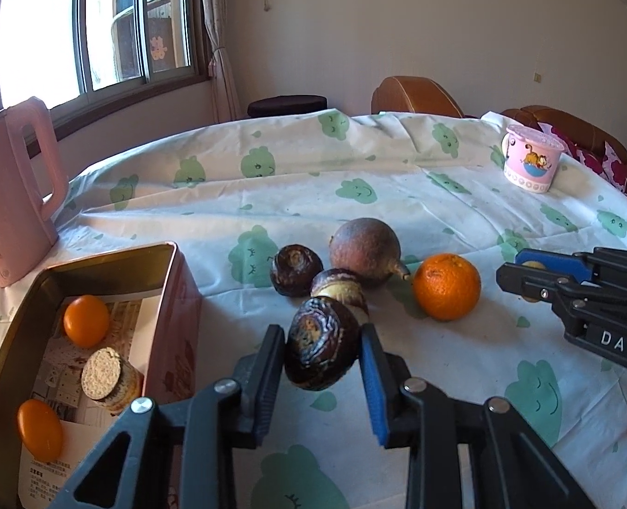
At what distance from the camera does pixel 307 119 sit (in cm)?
37.0

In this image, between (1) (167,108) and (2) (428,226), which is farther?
(1) (167,108)

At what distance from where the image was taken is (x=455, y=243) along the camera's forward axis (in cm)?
23.4

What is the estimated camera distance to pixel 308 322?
0.379ft

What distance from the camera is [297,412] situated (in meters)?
0.130

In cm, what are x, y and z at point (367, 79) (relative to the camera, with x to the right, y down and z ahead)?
(44.6, -148.4, 202.7)

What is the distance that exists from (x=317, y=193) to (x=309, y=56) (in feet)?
7.489

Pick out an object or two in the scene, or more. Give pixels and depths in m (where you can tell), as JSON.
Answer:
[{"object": "tin", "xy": [98, 264], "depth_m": 0.170}, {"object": "dark water chestnut", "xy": [322, 343]}]

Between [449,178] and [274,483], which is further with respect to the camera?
[449,178]

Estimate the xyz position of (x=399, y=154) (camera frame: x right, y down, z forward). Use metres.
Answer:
(0.120, -0.141, 0.365)

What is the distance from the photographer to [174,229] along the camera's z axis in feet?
0.849

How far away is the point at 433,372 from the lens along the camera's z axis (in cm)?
14.2

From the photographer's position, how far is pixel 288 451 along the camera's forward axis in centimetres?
11.3

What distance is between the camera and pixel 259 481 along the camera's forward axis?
3.91 inches

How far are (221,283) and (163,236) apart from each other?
103mm

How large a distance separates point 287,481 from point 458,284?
144 mm

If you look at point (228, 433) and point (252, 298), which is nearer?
point (228, 433)

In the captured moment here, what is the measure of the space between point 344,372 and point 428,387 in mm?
38
